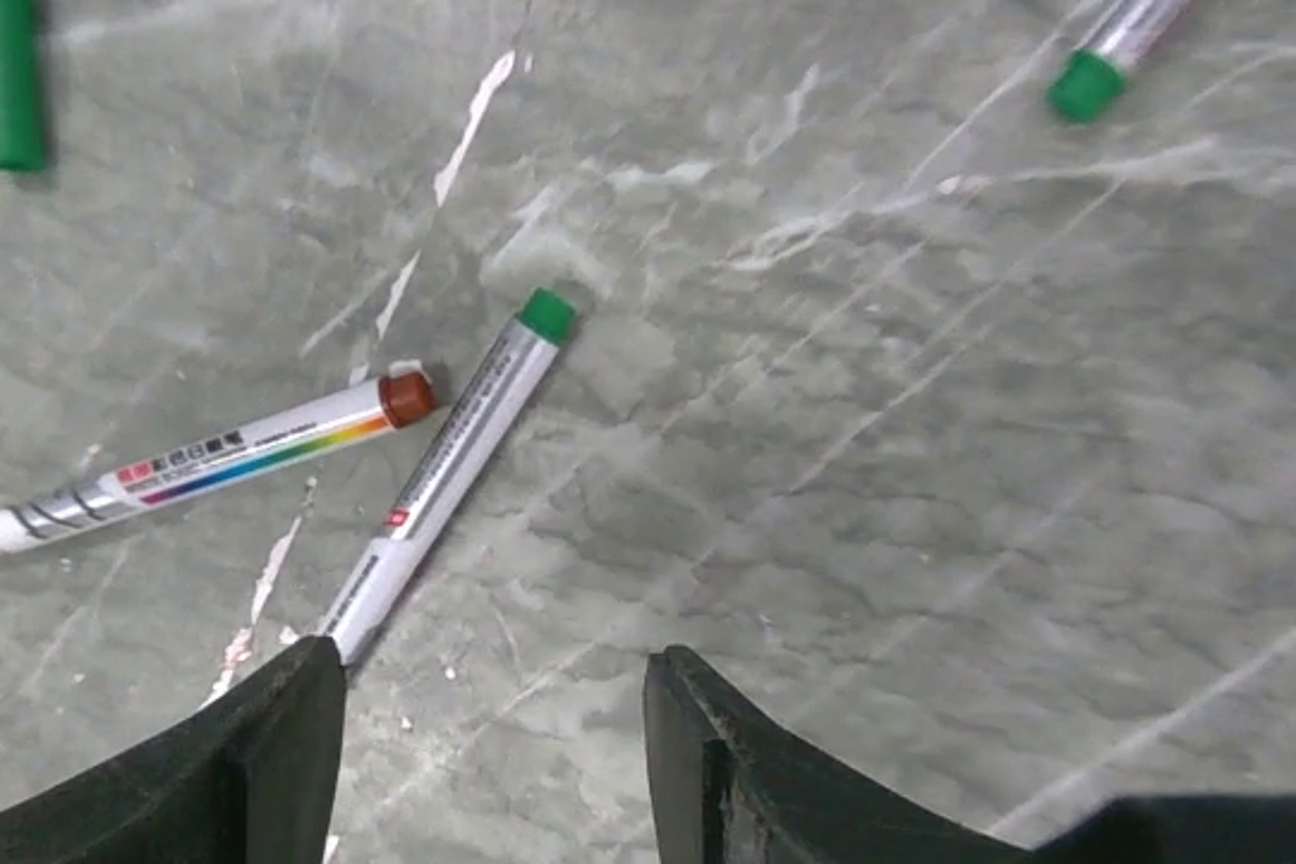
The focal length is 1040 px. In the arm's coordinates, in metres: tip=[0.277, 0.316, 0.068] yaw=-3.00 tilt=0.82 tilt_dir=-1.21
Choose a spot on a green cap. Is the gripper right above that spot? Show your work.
Green cap: pixel (1088, 84)
Spot straight below the gripper: (573, 613)
Offset right in the picture: about 0.089 m
Offset up in the picture: about 0.091 m
Picture right, in the arm's axes = (cos(yaw), sin(yaw)) = (cos(-3.00), sin(-3.00)) = (-0.990, -0.141)
Picture up, in the arm's axes = (-sin(yaw), cos(yaw)) = (0.141, -0.990)
Move = offset right * picture right + offset up * picture up = 0.089 * (-0.990, -0.141) + 0.091 * (0.141, -0.990) = (-0.075, -0.103) m
Target = tip + move = (0.277, 0.316) + (-0.075, -0.103) = (0.202, 0.213) m
Length of the move = sqrt((-0.075)^2 + (-0.103)^2) = 0.127 m
Lined up (within 0.02 m)? 0.127 >= 0.02, so no
